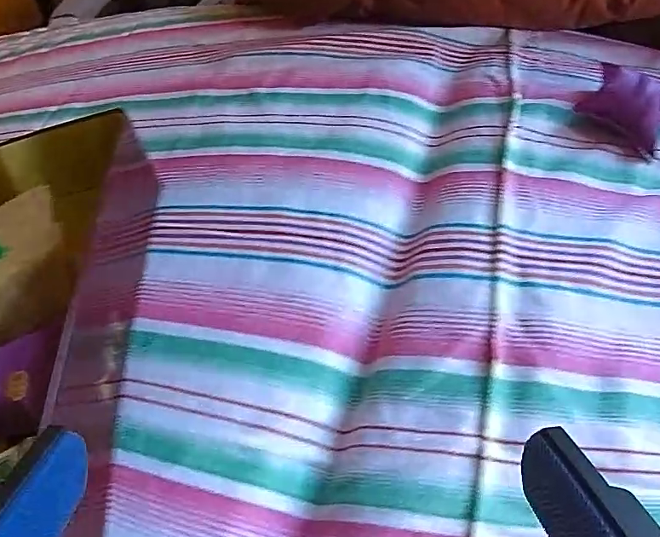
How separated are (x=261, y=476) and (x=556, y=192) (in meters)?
0.191

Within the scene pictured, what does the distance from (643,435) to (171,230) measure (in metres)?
0.240

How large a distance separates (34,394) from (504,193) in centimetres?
23.0

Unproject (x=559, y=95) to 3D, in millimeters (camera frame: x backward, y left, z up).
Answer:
(-289, -142, 106)

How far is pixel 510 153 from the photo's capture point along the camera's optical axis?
263mm

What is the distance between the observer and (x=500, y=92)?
0.977 ft

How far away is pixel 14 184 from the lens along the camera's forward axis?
286 millimetres

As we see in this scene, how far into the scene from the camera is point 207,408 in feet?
0.653

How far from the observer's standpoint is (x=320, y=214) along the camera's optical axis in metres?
0.255

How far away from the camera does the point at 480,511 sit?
160mm

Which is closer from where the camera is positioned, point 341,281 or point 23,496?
point 23,496

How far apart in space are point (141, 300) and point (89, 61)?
29.9 centimetres

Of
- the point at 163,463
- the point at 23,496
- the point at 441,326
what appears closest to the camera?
the point at 23,496

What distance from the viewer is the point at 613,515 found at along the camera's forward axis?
72 mm

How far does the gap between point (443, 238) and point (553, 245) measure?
53 mm

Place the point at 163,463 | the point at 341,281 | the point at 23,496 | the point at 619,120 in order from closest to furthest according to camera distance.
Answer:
1. the point at 23,496
2. the point at 163,463
3. the point at 341,281
4. the point at 619,120

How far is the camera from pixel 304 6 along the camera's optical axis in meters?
0.352

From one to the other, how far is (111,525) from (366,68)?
11.79 inches

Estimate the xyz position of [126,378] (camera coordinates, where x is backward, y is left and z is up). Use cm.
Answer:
(-21.1, 8.8, -4.8)

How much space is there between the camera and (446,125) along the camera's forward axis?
0.298 m

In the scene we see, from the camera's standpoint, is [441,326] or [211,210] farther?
[211,210]

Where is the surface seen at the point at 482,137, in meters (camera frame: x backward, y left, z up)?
(-0.275, -0.085, 0.072)
